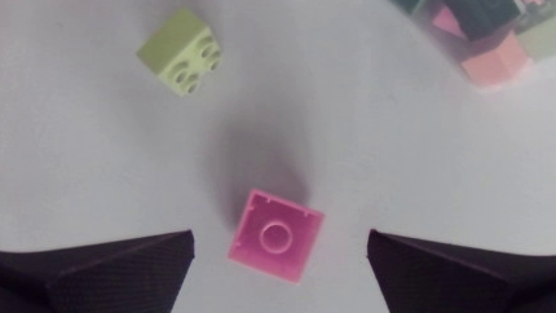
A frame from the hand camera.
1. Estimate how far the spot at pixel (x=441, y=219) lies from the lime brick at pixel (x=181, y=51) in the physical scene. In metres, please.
0.150 metres
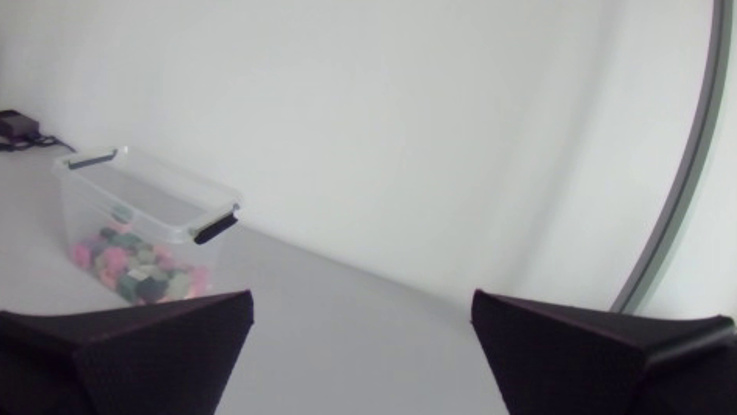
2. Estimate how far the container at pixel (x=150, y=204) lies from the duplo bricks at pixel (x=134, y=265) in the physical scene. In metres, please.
0.181 metres
